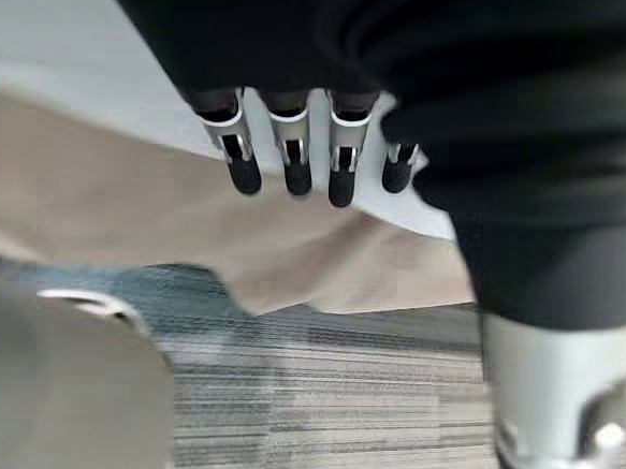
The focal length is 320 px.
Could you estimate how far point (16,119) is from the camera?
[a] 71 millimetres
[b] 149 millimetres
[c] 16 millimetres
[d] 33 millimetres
b
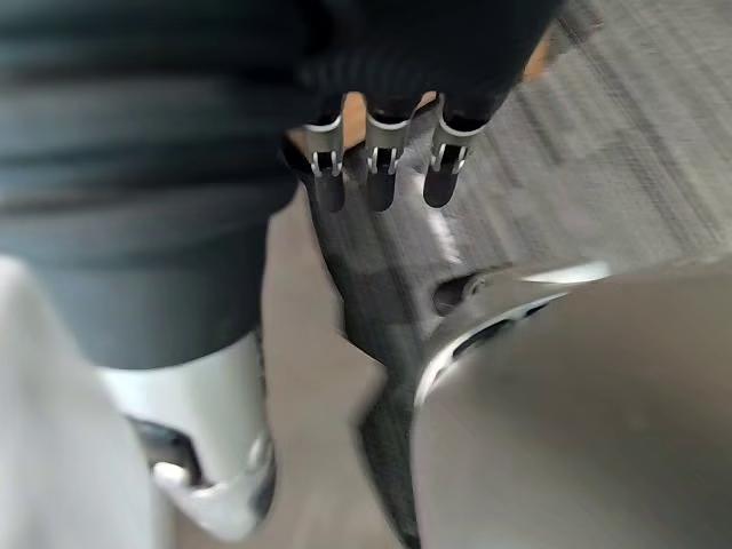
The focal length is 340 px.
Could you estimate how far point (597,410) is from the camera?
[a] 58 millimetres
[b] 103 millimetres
b
